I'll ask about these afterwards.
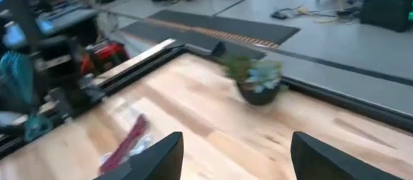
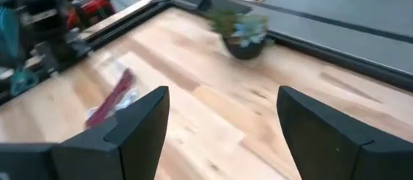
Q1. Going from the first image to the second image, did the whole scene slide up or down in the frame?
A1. up

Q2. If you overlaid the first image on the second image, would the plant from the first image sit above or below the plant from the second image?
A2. below

